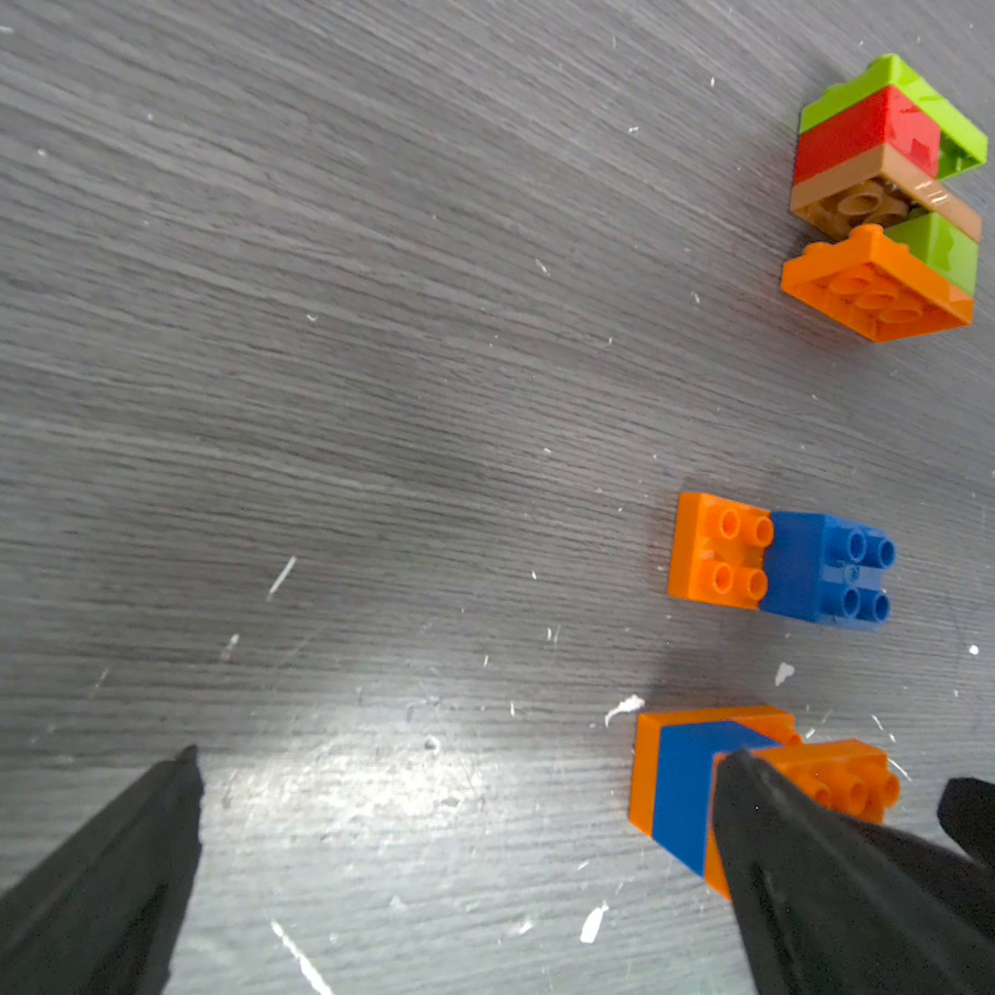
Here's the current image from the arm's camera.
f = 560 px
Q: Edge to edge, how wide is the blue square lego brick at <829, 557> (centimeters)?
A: 3.7 centimeters.
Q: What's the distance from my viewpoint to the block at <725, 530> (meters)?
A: 0.177 meters.
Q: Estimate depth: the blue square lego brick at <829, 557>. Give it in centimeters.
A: 17.1 centimeters.
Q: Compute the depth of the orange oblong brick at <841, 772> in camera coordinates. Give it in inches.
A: 6.1 inches.
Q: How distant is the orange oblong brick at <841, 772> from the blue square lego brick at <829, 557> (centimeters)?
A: 5.7 centimeters.
